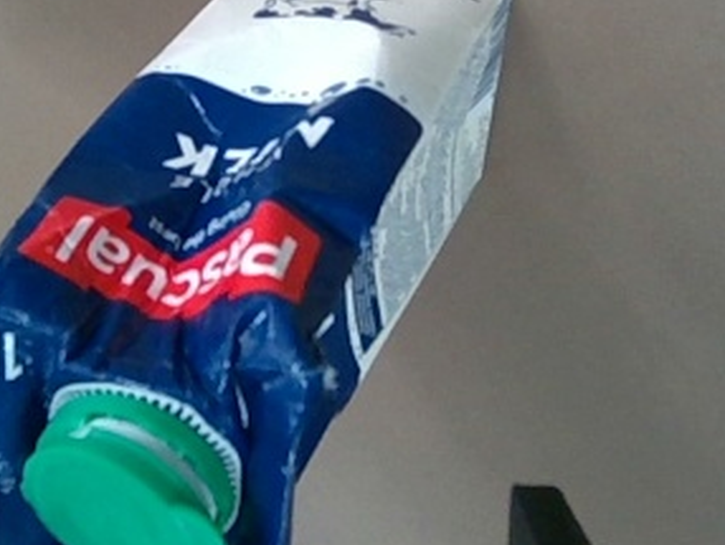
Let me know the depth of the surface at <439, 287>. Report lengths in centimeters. I'd estimate 34.9 cm.
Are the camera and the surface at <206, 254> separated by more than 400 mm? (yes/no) No.
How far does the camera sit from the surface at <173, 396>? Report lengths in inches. Approximately 5.4 in.
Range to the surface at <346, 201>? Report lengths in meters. It's about 0.164 m away.
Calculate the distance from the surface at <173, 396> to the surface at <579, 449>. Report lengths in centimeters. It comes to 26.5 cm.
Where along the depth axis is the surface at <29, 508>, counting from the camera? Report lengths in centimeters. It's roughly 14.9 cm from the lens.
